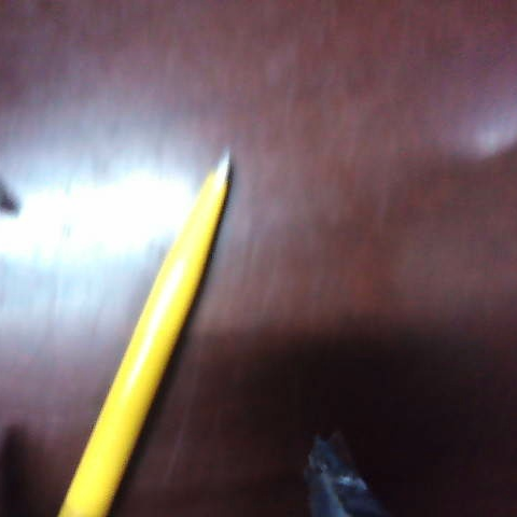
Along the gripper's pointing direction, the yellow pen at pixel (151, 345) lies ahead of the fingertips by 0.016 metres.
